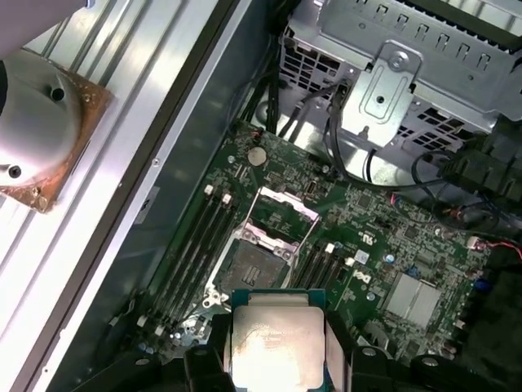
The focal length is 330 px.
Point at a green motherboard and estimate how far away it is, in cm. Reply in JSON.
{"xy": [395, 275], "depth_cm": 33.5}
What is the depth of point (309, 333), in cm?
14.9
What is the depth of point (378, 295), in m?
0.334
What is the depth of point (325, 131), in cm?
29.0
